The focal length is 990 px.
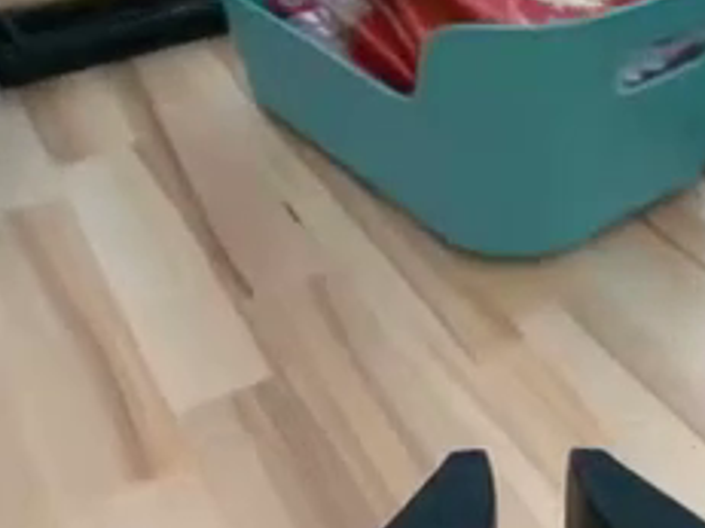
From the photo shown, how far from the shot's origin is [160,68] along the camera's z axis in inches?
23.52

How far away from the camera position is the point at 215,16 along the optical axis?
2.056ft

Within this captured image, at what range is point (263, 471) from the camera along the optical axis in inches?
13.81

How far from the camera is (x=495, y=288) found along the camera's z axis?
418 millimetres

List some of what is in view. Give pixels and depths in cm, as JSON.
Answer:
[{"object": "basket", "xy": [498, 41], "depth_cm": 34.7}]

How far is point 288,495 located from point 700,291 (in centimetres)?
19.3

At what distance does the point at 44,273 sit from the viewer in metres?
0.452

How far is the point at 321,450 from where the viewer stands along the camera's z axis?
356 millimetres

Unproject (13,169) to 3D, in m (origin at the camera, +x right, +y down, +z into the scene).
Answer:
(-0.171, -0.047, 0.523)

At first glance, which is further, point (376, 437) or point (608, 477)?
point (376, 437)

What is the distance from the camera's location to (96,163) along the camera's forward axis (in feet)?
1.715

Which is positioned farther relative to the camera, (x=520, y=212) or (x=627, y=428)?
(x=520, y=212)

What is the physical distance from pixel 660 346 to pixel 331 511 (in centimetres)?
14.7

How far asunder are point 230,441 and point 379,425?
0.180 feet

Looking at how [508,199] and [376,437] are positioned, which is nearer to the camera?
[376,437]

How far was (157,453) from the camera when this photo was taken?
1.187 feet

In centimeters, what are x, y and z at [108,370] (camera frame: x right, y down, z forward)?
(-9.5, 4.3, 39.8)

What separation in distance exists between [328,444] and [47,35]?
1.175 feet
